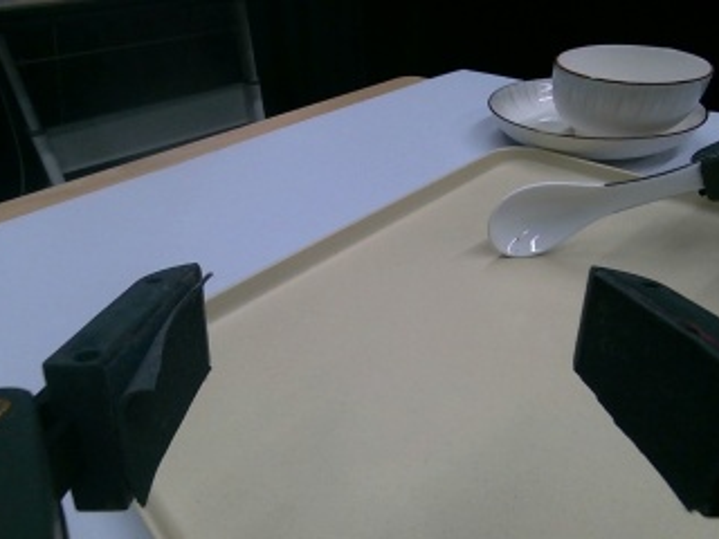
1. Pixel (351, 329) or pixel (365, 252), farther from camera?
Measured from the camera, the farther of pixel (351, 329) and pixel (365, 252) is pixel (365, 252).
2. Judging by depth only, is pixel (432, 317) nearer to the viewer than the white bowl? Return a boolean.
True
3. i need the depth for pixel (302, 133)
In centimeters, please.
Looking through the camera, pixel (302, 133) is about 50.9 cm away.
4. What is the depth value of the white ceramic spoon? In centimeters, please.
From the lens, the white ceramic spoon is about 30.0 cm away.
